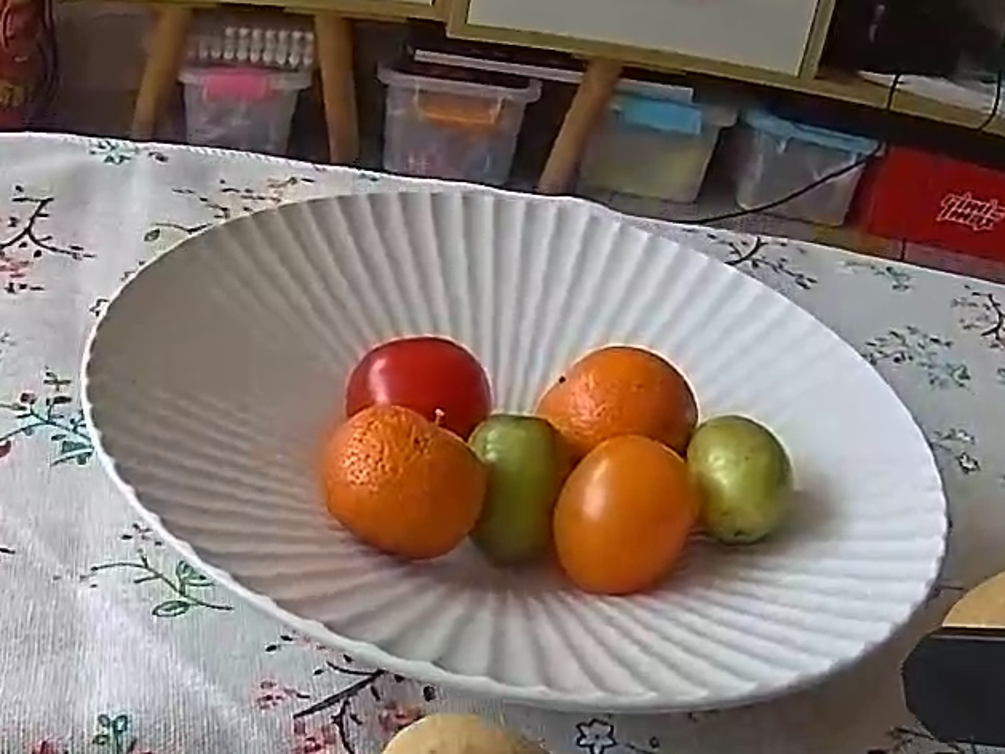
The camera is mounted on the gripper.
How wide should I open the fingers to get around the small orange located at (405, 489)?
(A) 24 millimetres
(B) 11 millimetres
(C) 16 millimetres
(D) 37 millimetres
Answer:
(D) 37 millimetres
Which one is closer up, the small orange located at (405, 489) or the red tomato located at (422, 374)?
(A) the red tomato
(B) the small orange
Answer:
(B) the small orange
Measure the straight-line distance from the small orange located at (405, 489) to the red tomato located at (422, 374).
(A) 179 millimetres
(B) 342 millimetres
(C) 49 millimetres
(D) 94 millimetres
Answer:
(C) 49 millimetres
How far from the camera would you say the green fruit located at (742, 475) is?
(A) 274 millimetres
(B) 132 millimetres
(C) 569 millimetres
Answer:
(A) 274 millimetres
